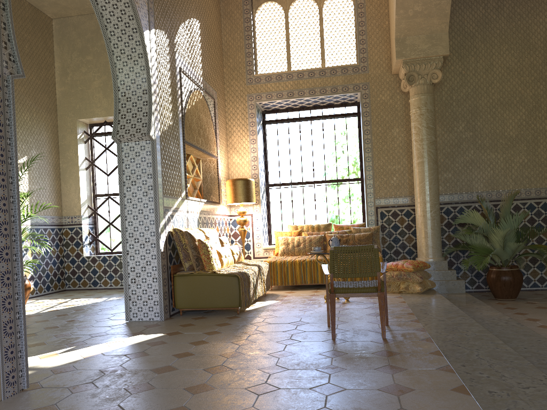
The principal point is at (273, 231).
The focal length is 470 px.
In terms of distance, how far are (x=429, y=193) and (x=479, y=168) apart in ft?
5.85

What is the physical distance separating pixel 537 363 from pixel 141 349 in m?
4.72

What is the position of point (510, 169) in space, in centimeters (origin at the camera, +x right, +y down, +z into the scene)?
(593, -155, 1184)

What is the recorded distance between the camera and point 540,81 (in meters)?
11.7

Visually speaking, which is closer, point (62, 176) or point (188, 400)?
point (188, 400)

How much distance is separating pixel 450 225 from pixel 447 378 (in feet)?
27.4

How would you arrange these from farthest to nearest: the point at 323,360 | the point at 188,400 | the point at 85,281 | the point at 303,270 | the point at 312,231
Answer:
the point at 85,281
the point at 312,231
the point at 303,270
the point at 323,360
the point at 188,400

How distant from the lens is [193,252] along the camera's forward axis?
860cm

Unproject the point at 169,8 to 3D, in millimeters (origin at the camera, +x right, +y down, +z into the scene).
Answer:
(-2014, -4295, 9121)

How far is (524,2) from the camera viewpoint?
11.7 meters

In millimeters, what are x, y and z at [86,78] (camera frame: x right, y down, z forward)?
(-5423, -4424, 13699)

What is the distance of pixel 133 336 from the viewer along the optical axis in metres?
6.99

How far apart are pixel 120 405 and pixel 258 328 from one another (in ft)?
10.4

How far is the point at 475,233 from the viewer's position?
11271 mm

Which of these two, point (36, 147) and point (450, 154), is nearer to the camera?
point (450, 154)

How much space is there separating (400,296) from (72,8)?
1179 cm

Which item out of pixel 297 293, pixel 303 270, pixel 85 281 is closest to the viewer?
pixel 297 293

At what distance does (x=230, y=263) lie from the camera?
9679 mm

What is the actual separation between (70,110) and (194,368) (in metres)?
11.2

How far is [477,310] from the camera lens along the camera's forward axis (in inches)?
337

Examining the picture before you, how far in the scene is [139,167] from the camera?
8.14m

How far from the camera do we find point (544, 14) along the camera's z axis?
1167 cm

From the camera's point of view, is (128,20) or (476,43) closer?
(128,20)
